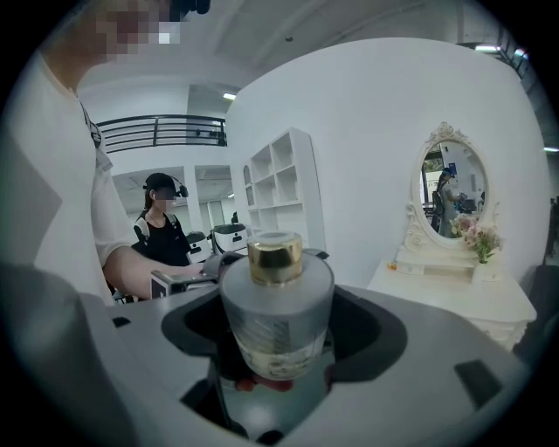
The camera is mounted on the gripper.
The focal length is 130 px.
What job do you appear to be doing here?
Picking up or moving a small bottle
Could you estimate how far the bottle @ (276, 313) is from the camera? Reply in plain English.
From the lens, the bottle @ (276, 313) is about 0.05 m away.
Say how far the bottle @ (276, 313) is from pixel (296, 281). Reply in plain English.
Pixel (296, 281) lies at a distance from the bottle @ (276, 313) of about 0.02 m.
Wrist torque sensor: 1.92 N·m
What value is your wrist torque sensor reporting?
The wrist torque sensor is reporting 1.92 N·m.
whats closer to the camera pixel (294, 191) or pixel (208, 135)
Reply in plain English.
Weighing pixel (294, 191) against pixel (208, 135) for camera distance, the nearer is pixel (294, 191).
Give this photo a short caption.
Gold-capped bottle held by a gripper
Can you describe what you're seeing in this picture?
A clear bottle with a gold cap is right in front of the gripper, in a white room with people, a shelf unit, and a white vanity table with an ornate mirror and flowers.
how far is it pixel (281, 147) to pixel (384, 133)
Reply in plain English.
The distance separating pixel (281, 147) and pixel (384, 133) is roughly 0.89 m.
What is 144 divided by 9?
16
